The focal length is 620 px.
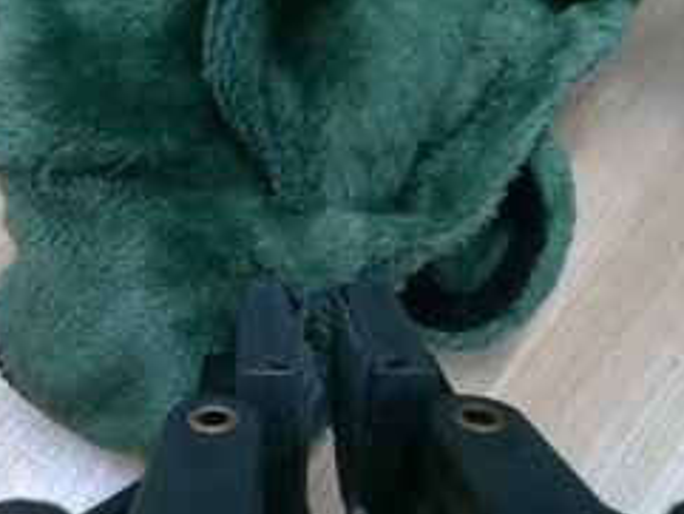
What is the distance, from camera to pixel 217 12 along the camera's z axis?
0.296 ft

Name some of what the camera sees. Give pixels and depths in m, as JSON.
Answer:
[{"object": "cloth", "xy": [214, 146], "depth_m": 0.097}]

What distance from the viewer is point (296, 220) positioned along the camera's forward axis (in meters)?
0.10

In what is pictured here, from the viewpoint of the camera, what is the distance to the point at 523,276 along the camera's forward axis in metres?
0.14

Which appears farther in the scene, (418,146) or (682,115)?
(682,115)

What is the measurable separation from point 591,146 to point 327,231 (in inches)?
4.73

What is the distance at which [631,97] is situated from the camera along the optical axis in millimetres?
201

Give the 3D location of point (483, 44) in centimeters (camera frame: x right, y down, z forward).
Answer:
(2.9, -4.5, 13.8)

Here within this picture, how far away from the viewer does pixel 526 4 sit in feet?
0.47

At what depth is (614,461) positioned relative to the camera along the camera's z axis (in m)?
0.15

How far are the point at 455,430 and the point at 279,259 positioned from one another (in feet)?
0.13

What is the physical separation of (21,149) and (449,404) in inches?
2.65

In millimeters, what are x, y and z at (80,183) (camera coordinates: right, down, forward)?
(-39, -11, 89)

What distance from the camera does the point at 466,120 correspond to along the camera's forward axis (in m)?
0.14

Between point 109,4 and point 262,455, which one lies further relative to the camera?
point 109,4

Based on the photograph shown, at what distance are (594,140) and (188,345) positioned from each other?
14.5cm

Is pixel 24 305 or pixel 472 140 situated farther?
pixel 472 140

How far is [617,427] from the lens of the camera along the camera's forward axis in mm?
152
